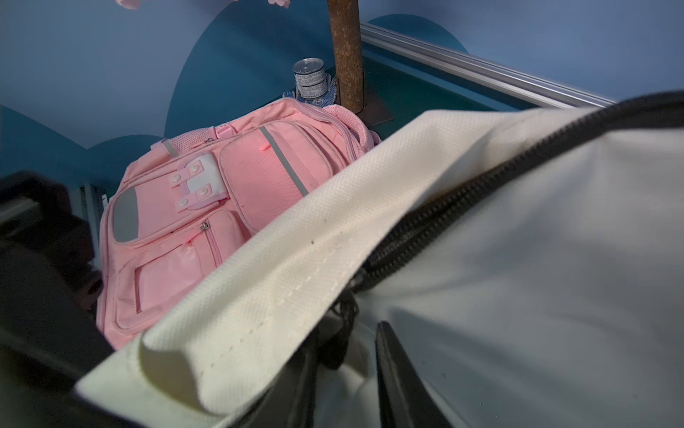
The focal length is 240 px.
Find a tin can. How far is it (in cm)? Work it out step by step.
Position in the image: (310, 73)
Edge pixels: (306, 58), (313, 98)
Apparent size = √((313 - 306)² + (98 - 58)²) = 41 px
Physical size ≈ 10.2 cm
Depth = focal length × physical size / apparent size = 240 × 10.2 / 41 = 59.7 cm
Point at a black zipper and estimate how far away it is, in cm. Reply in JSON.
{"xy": [464, 197], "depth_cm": 9.7}
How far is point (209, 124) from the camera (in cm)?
61.8
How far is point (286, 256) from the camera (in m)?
0.080
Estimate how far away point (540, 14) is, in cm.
39.5
